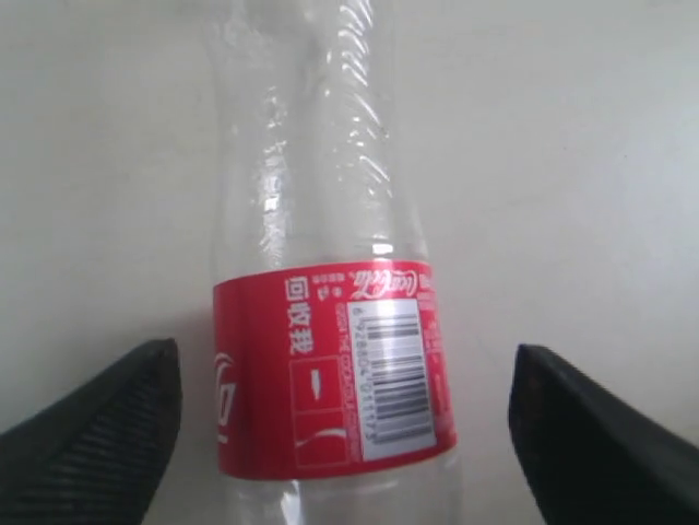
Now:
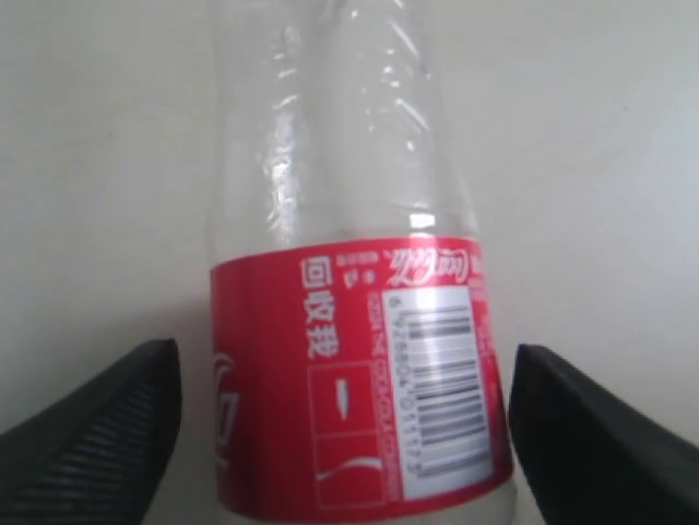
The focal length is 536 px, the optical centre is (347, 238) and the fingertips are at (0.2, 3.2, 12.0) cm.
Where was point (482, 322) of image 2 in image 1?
[428, 326]
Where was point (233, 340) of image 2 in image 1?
[231, 342]
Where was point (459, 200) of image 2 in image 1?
[411, 232]
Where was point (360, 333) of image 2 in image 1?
[330, 335]
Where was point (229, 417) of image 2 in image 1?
[228, 402]
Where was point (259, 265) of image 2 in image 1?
[252, 283]
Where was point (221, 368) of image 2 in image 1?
[221, 364]
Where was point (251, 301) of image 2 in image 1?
[246, 310]
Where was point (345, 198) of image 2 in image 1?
[323, 229]
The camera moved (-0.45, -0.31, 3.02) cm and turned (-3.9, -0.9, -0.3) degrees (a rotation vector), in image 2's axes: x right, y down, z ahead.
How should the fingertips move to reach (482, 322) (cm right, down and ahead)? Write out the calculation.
In image 1: (428, 326)
Lens distortion: small
Without the rotation = (428, 326) rotated by (3.9, 0.9, 0.3) degrees = (436, 290)
Shift in x = 436 − 482 = -46 px
Pixels from centre = 436 − 347 = 89 px
Depth = (focal length × move right − pixels from centre × move ahead) / shift = (536 × (-0.45) − 89 × 3.02) / (-46) = (-241.2 − 268.78) / (-46) = -509.98 / (-46) = 11.1 cm
Right of the camera = (x − centre x) × depth / focal length = (482 − 347) × 11.1 / 536 = 2.8 cm
Down from the camera = (y − centre y) × depth / focal length = (322 − 238) × 11.1 / 536 = 1.7 cm
From the fingertips = (right, down, depth) − fingertips = (2.8, 1.7, 11.1) − (0.2, 3.2, 12.0) = (2.6, -1.5, -0.9) cm
If I closed now, would that point be between the fingertips? maybe
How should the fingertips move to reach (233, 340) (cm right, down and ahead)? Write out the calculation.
In image 1: (231, 342)
Lens distortion: small
Without the rotation = (231, 342) rotated by (3.9, 0.9, 0.3) degrees = (241, 304)
Shift in y = 304 − 340 = -36 px
Pixels from centre = 304 − 238 = 66 px
Depth = (focal length × move down − pixels from centre × move ahead) / shift = (536 × (-0.31) − 66 × 3.02) / (-36) = (-166.16 − 199.32) / (-36) = -365.48 / (-36) = 10.2 cm
Right of the camera = (x − centre x) × depth / focal length = (233 − 347) × 10.2 / 536 = -2.2 cm
Down from the camera = (y − centre y) × depth / focal length = (340 − 238) × 10.2 / 536 = 1.9 cm
From the fingertips = (right, down, depth) − fingertips = (-2.2, 1.9, 10.2) − (0.2, 3.2, 12.0) = (-2.4, -1.3, -1.8) cm
If I closed now, would that point be between the fingertips? no
